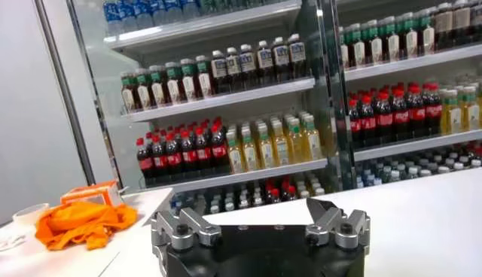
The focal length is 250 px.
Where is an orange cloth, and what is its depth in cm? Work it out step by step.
Position in the image: (77, 222)
Endpoints: (36, 225), (130, 225)
Apparent size = 130 − 36 = 94 px
Real size ≈ 23.0 cm
Distance = focal length × real size / apparent size = 250 × 23.0 / 94 = 61.2 cm
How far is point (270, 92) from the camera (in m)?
1.09
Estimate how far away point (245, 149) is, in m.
1.12
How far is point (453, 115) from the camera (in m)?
1.06
